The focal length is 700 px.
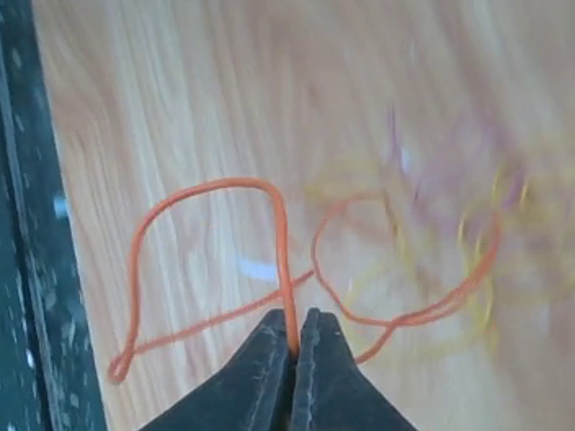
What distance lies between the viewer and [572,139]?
1.275 ft

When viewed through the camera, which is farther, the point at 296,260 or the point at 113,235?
the point at 113,235

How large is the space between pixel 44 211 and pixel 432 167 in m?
0.25

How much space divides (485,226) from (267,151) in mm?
139

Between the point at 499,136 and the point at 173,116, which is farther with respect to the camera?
the point at 173,116

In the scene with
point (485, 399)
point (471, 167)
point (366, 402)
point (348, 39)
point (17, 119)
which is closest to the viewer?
point (366, 402)

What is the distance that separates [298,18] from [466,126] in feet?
0.43

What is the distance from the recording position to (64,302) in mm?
441

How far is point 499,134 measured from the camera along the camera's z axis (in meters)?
0.40

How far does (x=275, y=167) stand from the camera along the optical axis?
428 millimetres

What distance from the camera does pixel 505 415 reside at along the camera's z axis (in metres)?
0.36

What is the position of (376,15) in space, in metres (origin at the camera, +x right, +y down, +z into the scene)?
(0.056, -0.124, 0.439)

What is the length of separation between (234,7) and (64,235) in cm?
18.4

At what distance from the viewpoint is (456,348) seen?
0.37 metres

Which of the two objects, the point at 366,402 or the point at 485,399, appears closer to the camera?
the point at 366,402

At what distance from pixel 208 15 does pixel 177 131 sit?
0.08 m

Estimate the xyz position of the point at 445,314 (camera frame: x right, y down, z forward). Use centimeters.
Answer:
(8.7, 5.4, 38.0)

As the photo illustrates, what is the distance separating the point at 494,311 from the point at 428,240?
0.05 meters

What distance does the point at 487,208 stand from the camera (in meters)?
0.39

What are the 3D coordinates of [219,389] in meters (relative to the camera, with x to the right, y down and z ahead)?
(-0.009, 0.025, 0.099)

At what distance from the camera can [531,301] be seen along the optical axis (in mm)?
370

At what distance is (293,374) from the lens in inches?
4.37

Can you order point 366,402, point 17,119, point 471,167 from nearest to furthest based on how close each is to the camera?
point 366,402 < point 471,167 < point 17,119
